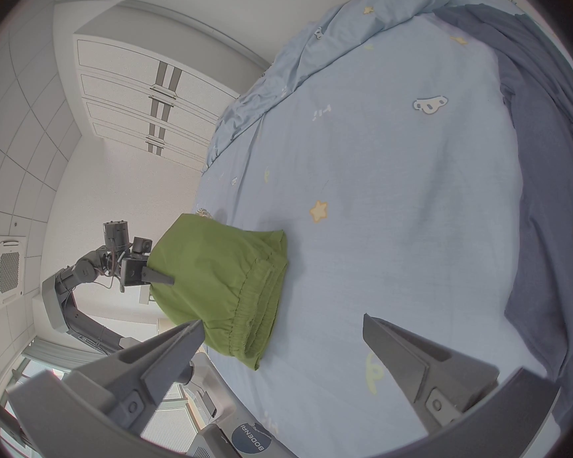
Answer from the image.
Q: Depth estimate for the spot at pixel (x=428, y=214), please.
A: The spot at pixel (x=428, y=214) has a depth from the camera of 156 mm.
Q: Hey, which is nearer the camera, the spot at pixel (x=226, y=148) or the spot at pixel (x=121, y=256)?
A: Of the spot at pixel (x=226, y=148) and the spot at pixel (x=121, y=256), the one in front from the camera's view is the spot at pixel (x=121, y=256).
Q: Checking: how far is the spot at pixel (x=197, y=334) from my camera right now?
A: In camera coordinates, the spot at pixel (x=197, y=334) has a depth of 76 mm.
Q: Tell me by how much the spot at pixel (x=146, y=122) is farther from the camera than the spot at pixel (x=421, y=239).
A: The offset in depth of the spot at pixel (x=146, y=122) relative to the spot at pixel (x=421, y=239) is 1136 mm.
Q: please estimate depth for the spot at pixel (x=260, y=317)
A: From where the picture was taken, the spot at pixel (x=260, y=317) is about 258 mm away.
